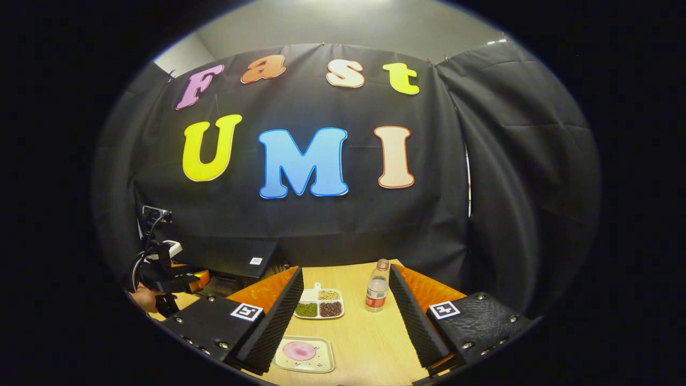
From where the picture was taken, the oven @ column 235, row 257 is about 40.4 centimeters away.
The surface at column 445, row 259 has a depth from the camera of 72.6 centimeters.
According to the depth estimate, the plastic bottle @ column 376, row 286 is 37.7 centimeters from the camera.
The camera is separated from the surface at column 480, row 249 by 61.9 centimeters.
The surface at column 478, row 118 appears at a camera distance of 58.0 centimeters.
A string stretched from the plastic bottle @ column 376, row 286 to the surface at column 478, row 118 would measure 94.6 centimeters.
